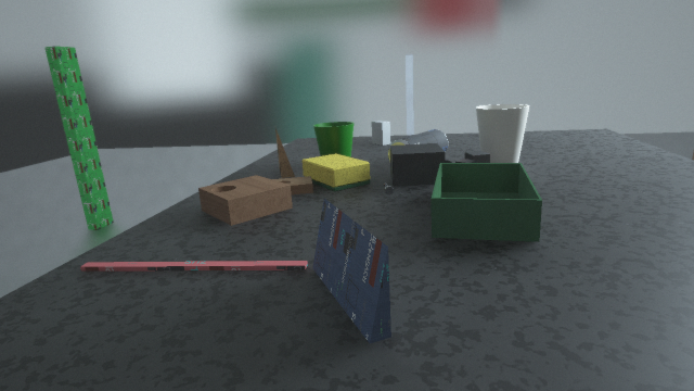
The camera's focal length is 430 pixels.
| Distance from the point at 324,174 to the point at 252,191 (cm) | 14 |
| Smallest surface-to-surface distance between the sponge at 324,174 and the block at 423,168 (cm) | 3 |
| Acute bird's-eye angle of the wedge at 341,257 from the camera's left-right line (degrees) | 68 |
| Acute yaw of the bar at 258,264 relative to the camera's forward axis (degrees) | 83 |
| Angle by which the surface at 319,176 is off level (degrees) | 89 |
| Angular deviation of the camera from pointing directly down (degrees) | 74 |
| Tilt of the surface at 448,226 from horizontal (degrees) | 90 |
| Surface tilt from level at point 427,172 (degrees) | 90 |
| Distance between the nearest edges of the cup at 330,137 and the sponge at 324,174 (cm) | 3 |
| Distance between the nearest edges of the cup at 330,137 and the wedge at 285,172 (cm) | 6 |
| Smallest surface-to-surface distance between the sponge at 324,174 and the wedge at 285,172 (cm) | 3 |
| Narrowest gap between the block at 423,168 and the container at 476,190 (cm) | 5 |
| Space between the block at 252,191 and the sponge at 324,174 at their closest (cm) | 8 |
